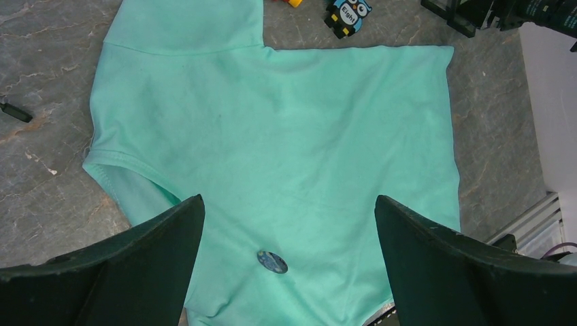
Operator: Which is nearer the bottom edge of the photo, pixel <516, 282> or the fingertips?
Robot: pixel <516, 282>
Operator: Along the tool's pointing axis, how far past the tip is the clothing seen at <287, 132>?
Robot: around 8.2 inches
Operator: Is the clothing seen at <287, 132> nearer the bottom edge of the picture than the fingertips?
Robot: no
